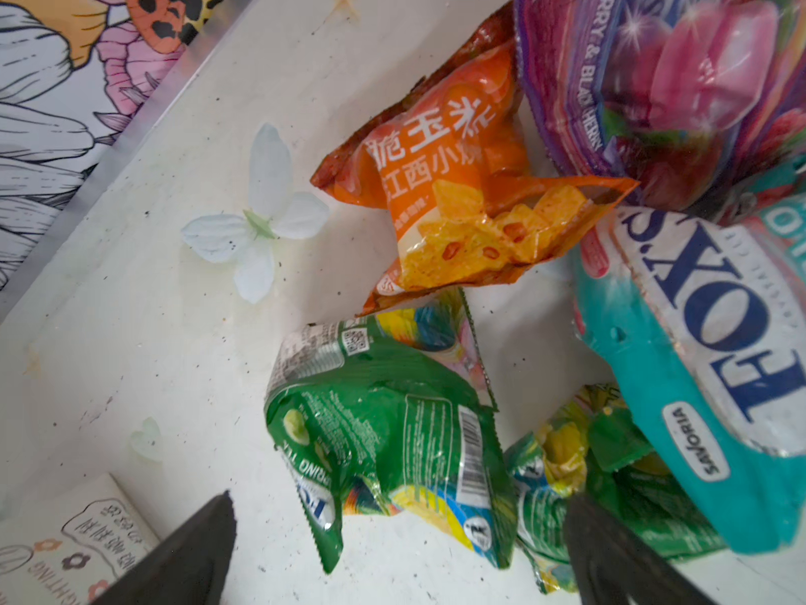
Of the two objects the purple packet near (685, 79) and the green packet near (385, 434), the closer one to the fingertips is the green packet.
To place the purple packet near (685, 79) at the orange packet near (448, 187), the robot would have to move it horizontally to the left in the image.
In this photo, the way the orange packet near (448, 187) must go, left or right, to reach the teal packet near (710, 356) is right.
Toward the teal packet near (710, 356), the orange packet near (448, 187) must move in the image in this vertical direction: down.
